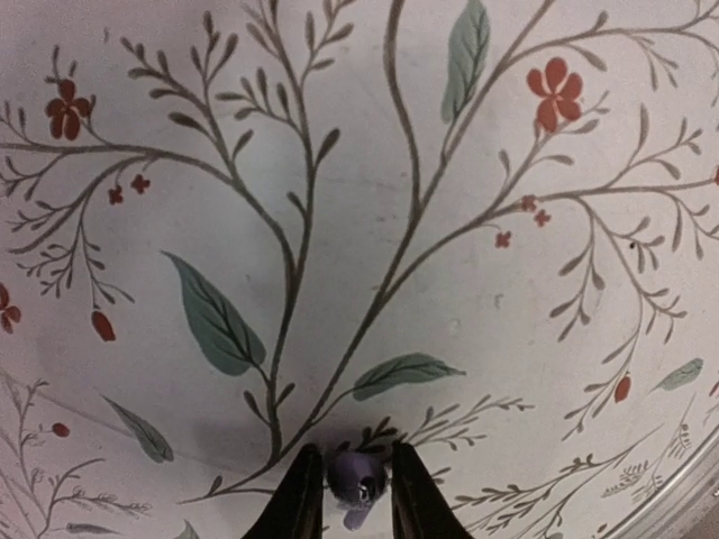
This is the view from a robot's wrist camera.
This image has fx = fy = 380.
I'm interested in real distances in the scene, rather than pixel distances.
How far is the point at x=594, y=136 from the point at x=689, y=264? Round it. Answer: 6 centimeters
Which sits in front relative to the camera, the point at x=581, y=476 or the point at x=267, y=308? Answer: the point at x=267, y=308
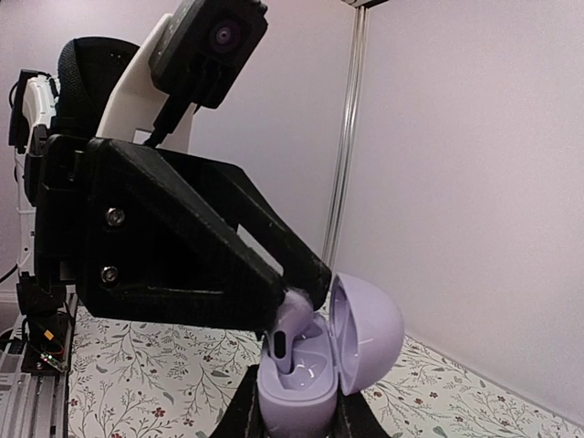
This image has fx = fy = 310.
How far is the point at x=318, y=203 from the point at x=413, y=178? Round it. Answer: 31 centimeters
Which sits in front relative to the camera, the point at x=413, y=178 or the point at x=130, y=114? Answer: the point at x=130, y=114
